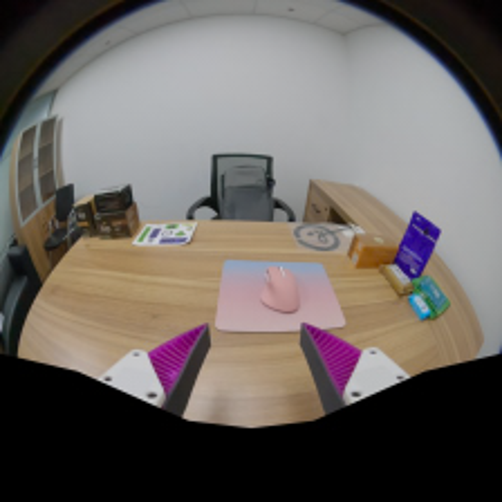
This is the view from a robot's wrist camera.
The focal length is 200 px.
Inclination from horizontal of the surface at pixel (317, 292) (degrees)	0 degrees
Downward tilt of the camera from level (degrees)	35 degrees
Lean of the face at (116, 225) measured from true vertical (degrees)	2 degrees
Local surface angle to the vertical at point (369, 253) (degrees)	1 degree
